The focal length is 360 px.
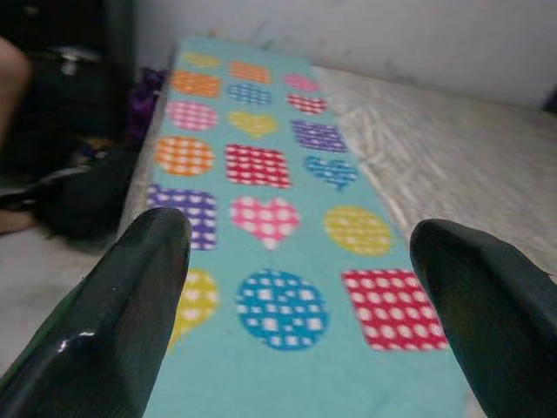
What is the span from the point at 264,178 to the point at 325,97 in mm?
547

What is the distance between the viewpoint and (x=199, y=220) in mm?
598

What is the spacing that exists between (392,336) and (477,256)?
18.87 inches

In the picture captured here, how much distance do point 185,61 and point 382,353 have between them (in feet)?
3.156

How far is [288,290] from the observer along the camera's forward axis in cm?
52.9

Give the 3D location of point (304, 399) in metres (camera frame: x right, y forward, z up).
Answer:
(0.026, 0.408, -0.221)

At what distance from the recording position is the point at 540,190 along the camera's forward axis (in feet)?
3.293

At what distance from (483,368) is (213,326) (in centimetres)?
42.2

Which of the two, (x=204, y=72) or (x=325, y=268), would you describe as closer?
(x=325, y=268)

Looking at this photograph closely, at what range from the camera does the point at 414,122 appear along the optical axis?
3.872 ft

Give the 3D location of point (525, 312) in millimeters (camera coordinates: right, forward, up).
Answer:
(41, 60, -18)

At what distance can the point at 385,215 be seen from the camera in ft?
2.409

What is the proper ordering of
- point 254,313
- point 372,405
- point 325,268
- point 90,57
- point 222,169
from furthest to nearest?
1. point 90,57
2. point 222,169
3. point 325,268
4. point 254,313
5. point 372,405

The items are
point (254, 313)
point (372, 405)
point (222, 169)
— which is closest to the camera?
point (372, 405)

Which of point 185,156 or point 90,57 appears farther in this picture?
point 90,57

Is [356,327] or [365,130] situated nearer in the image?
[356,327]

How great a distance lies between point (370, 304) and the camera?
0.541m

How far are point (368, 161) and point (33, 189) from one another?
0.884 metres

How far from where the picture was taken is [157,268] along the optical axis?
0.246 ft

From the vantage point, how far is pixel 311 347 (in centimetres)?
46.2

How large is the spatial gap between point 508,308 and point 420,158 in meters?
0.986

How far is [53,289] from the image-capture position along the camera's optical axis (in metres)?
0.859

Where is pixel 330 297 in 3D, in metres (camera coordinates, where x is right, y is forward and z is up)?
(0.073, 0.535, -0.135)
